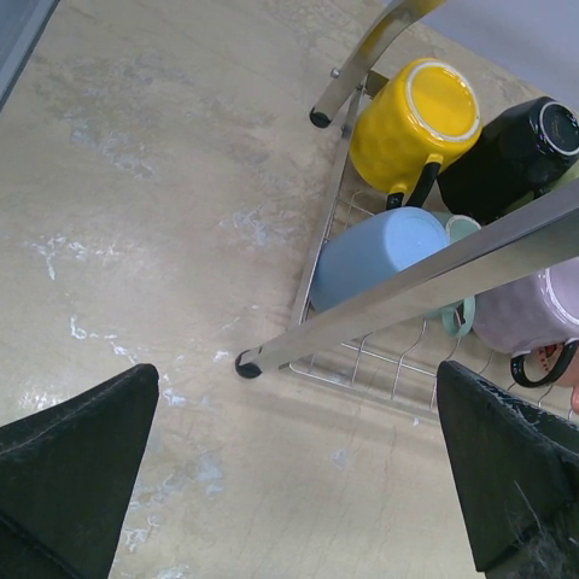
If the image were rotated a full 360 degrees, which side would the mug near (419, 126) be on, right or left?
right
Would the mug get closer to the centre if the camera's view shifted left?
no
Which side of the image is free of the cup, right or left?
left
